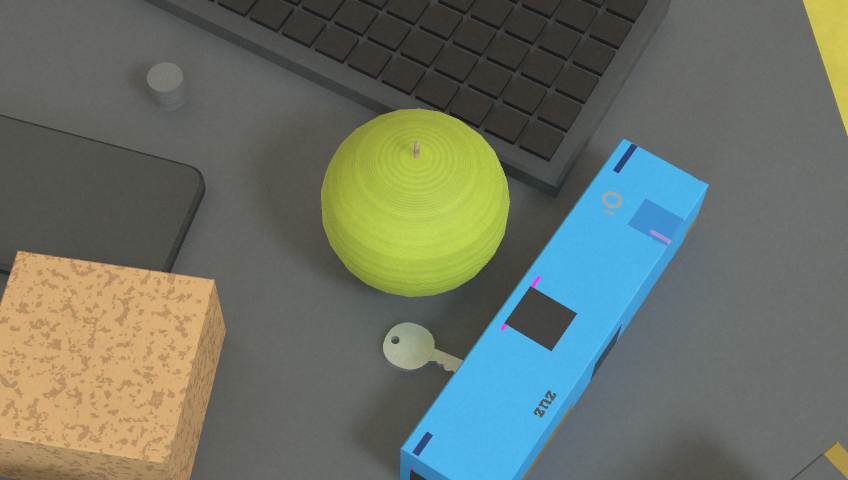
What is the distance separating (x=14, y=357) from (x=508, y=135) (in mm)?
250

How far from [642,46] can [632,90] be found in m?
0.02

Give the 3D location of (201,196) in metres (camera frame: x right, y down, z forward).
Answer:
(-0.105, -0.021, 0.686)

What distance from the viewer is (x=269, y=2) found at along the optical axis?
728 mm

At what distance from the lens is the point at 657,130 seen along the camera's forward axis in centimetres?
71.5

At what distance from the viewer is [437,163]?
613 mm

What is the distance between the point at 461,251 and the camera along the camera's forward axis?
0.62 metres

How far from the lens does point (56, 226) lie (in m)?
0.67

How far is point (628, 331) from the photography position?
0.66 meters

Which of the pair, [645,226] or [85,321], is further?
[645,226]

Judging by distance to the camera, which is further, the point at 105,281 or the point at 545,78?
the point at 545,78

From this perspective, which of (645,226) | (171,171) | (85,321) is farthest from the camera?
(171,171)

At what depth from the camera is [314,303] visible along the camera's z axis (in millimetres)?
665

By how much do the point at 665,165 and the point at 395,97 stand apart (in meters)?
0.14

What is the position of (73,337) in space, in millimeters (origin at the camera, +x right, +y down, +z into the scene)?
(-144, 40, 597)

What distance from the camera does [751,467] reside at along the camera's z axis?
630 millimetres

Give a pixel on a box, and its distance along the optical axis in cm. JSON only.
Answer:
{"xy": [557, 324], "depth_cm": 62.0}

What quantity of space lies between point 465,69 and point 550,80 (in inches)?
1.65
